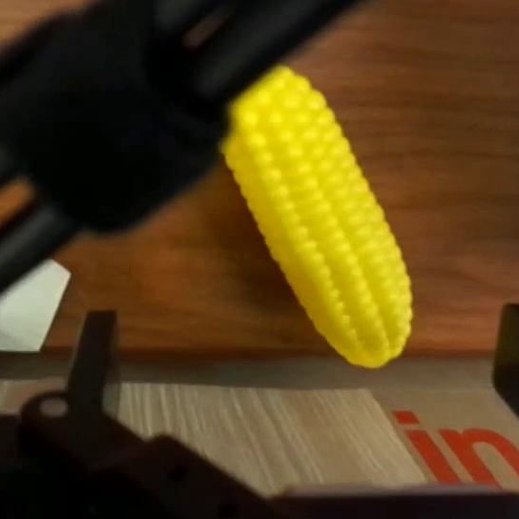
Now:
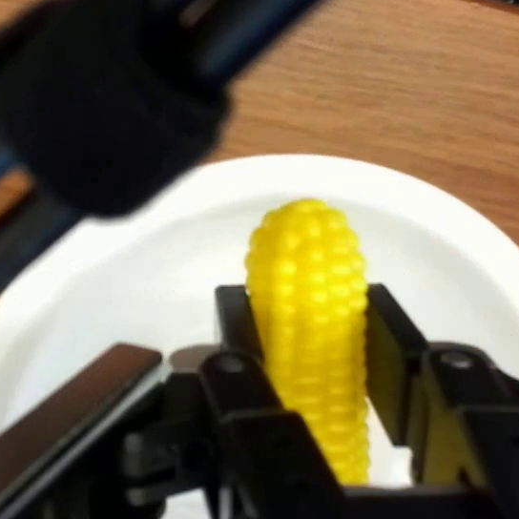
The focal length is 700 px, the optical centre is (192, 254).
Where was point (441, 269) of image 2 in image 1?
out of view
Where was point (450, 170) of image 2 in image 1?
out of view
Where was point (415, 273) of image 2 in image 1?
out of view
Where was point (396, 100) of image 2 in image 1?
out of view
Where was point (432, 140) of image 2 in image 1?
out of view
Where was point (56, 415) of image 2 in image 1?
on the gripper
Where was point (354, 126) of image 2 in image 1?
out of view
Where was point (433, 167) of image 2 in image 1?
out of view
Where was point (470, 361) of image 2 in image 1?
on the gripper
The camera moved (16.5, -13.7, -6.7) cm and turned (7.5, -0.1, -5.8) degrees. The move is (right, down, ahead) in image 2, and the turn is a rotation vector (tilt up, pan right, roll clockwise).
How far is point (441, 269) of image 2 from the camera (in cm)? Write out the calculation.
Same point in image 1: out of view, so can't triangulate
Estimated depth: about 21.6 cm
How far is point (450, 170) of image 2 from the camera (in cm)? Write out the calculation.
Same point in image 1: out of view, so can't triangulate
Estimated depth: about 27.6 cm
